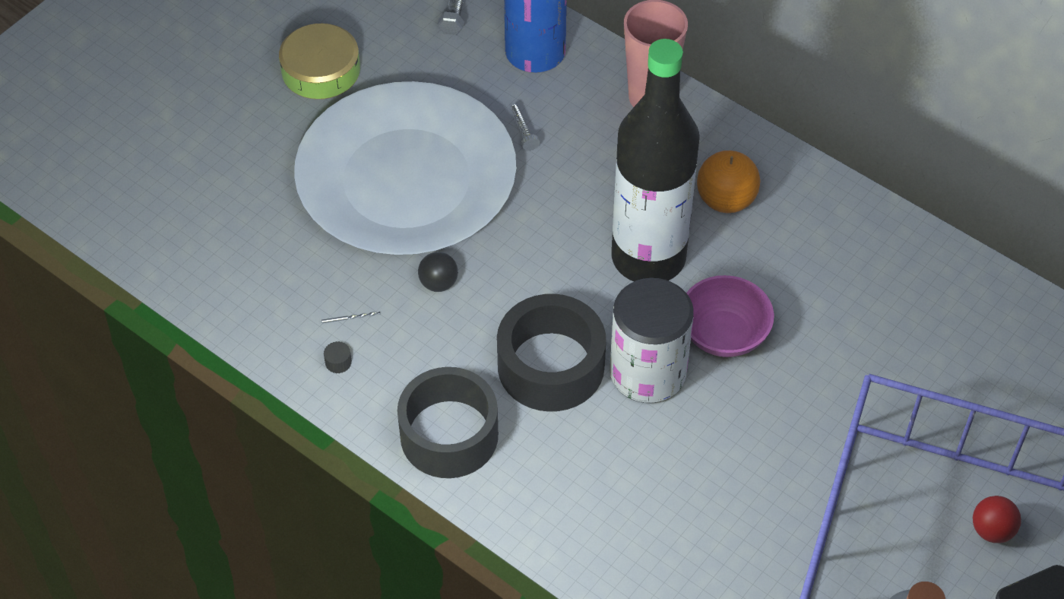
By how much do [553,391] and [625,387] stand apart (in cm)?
7.2

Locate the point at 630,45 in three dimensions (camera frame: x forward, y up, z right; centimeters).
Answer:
(194.0, 26.0, 10.1)

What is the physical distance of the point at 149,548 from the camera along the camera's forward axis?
1560mm

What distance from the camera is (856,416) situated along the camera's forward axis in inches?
66.62

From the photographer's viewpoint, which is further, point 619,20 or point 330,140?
point 619,20

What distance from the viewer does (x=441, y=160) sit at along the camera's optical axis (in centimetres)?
197.7

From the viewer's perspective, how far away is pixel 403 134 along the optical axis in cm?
199.8

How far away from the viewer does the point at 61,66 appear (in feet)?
6.75

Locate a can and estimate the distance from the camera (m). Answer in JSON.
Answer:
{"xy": [319, 61], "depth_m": 2.016}

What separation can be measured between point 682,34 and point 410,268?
36.6 centimetres

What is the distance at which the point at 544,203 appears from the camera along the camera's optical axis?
76.78 inches

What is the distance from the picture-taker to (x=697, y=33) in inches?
93.76

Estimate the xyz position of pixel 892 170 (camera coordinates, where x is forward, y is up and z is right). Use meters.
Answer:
(2.315, 0.157, 0.441)

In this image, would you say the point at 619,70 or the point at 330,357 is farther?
the point at 619,70

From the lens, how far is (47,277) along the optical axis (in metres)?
1.25

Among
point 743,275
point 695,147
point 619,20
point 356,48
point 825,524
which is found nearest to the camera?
point 825,524

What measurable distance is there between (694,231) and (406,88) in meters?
0.35

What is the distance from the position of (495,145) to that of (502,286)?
0.17m
